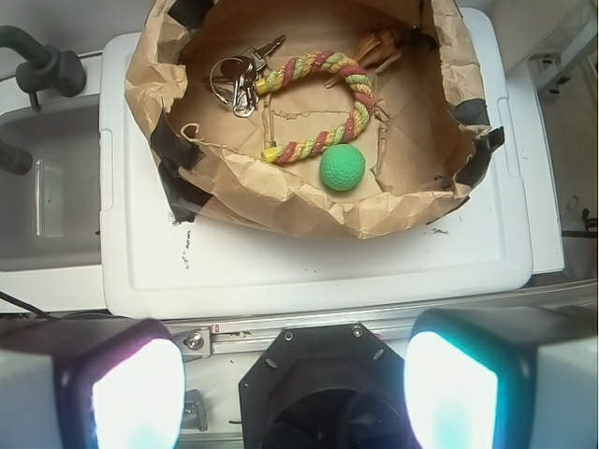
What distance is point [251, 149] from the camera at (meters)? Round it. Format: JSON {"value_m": 0.30}
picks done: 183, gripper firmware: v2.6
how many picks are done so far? 183 picks are done.
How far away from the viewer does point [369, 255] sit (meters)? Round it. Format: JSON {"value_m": 0.29}
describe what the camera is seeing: A gripper camera looks down at an open brown paper bag holding keys, a colourful rope and a green ball, set on a white surface beside a grey sink.
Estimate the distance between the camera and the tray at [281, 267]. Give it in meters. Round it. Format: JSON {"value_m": 0.29}
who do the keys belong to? The photo doesn't show who owns the keys.
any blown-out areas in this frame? Yes, the two glowing gripper fingertips
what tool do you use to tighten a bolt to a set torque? A torque wrench
